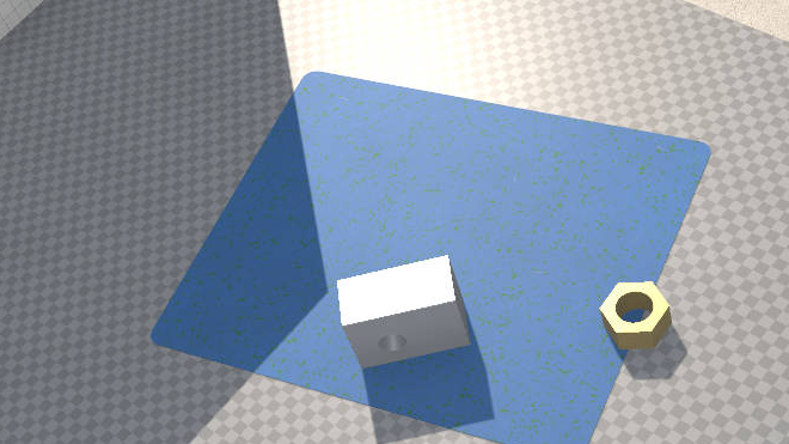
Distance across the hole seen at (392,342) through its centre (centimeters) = 2
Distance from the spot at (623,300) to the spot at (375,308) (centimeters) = 16
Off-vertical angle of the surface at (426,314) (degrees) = 1
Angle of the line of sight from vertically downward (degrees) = 40
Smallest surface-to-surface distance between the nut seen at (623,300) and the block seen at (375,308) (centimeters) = 9
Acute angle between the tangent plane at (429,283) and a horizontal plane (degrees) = 0
